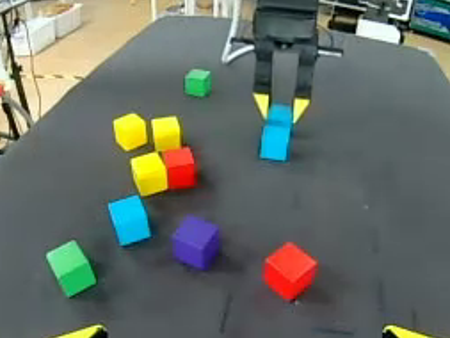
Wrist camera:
1. Grasp planning: width of the red cube at <289, 271>?
4 cm
2. I need the actual distance from the green cube at <66, 258> to the small purple cube at <198, 239>, not the on-screen one.
11 cm
3. How far off is the red cube at <289, 271> from whoever took this picture?
29 cm
4. checking depth order, the blue cube at <130, 217> or the green cube at <66, 258> nearer the camera?
The green cube
